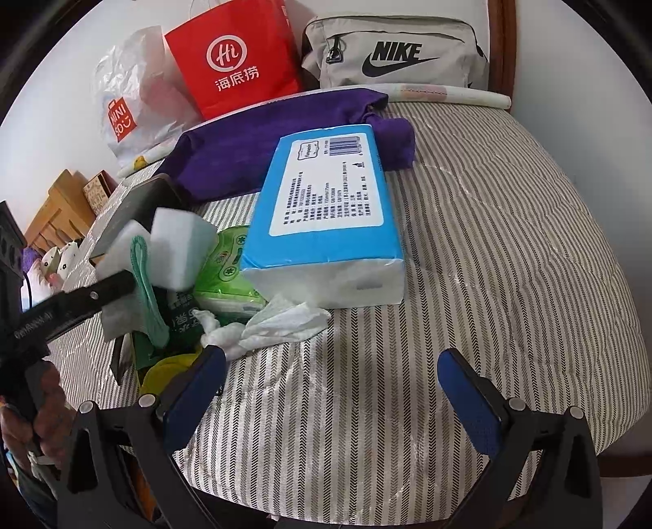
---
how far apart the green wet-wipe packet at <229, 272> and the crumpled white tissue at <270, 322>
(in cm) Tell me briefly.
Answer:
Best guess: 4.5 centimetres.
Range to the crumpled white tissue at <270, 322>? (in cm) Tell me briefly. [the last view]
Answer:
14.8 centimetres or so.
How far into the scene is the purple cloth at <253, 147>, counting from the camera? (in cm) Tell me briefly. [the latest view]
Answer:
Looks like 32.0 centimetres.
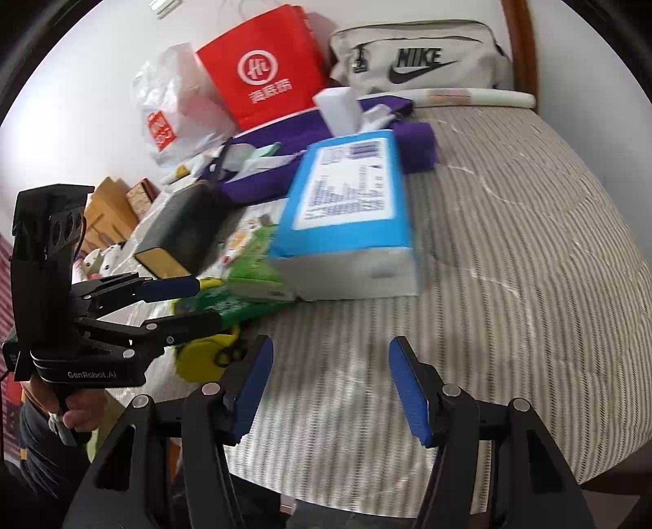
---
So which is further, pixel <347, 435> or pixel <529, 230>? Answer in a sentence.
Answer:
That would be pixel <529, 230>.
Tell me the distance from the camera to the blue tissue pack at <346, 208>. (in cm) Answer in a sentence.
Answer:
The camera is 15.5 centimetres from the blue tissue pack at <346, 208>.
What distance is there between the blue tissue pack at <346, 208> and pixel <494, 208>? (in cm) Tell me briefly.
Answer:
Looks like 14.8 centimetres.
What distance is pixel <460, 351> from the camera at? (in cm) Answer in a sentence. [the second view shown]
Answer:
I'd say 13.9 centimetres.
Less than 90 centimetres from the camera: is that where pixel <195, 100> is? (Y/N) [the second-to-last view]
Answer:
Y
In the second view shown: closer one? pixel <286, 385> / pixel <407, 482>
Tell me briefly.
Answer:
Looks like pixel <407, 482>.
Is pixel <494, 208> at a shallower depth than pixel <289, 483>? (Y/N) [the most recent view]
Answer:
N
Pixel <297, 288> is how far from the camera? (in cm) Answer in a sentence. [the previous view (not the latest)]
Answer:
It's roughly 14.5 centimetres from the lens.
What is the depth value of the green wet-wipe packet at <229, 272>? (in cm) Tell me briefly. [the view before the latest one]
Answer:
16.0 centimetres from the camera.
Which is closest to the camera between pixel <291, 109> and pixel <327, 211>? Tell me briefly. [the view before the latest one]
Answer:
Looks like pixel <327, 211>.
